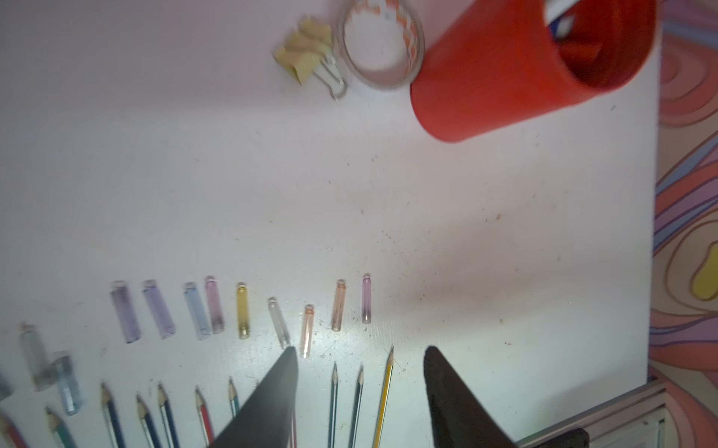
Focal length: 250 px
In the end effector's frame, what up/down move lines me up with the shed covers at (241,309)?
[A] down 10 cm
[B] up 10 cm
[A]

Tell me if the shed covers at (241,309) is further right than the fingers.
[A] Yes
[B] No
[B]

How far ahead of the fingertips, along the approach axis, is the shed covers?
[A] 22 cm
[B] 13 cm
[B]

